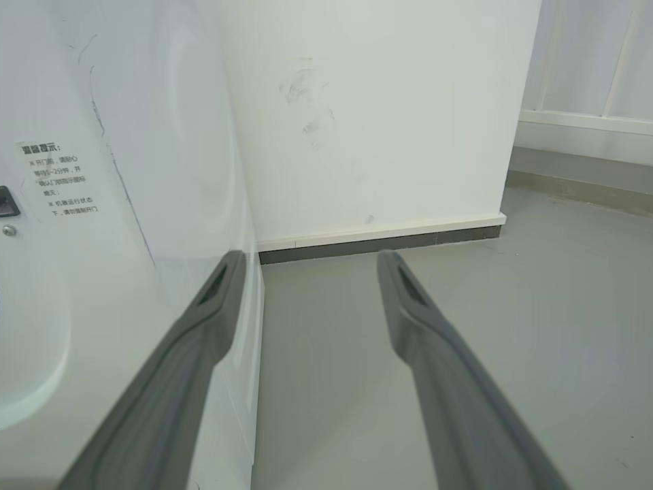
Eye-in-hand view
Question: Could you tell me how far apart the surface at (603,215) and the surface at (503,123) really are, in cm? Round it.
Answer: approx. 54 centimetres

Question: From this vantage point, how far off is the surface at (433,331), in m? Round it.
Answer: approx. 0.08 metres

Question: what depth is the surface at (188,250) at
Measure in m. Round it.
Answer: approx. 0.32 metres

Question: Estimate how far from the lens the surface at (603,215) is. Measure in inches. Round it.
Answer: approx. 43 inches

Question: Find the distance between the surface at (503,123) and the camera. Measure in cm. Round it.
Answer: approx. 85 centimetres

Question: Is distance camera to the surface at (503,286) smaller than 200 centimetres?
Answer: yes

